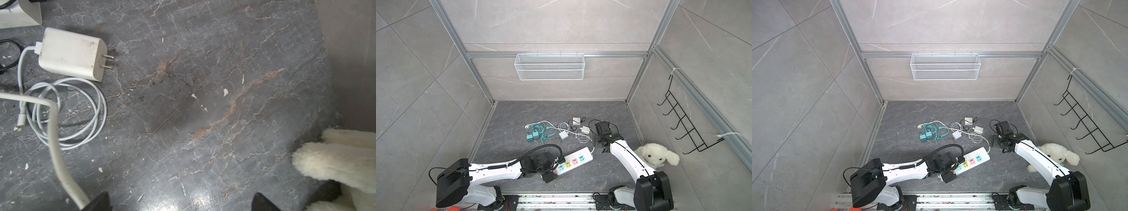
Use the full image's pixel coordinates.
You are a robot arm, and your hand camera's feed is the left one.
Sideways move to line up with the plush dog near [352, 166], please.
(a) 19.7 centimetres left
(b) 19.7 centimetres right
(b) 19.7 centimetres right
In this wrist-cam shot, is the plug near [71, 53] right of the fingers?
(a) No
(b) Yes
(a) No
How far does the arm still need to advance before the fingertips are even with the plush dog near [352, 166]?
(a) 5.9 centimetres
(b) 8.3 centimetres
(a) 5.9 centimetres
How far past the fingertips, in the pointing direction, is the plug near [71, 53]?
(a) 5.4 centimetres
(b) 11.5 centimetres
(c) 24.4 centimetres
(b) 11.5 centimetres
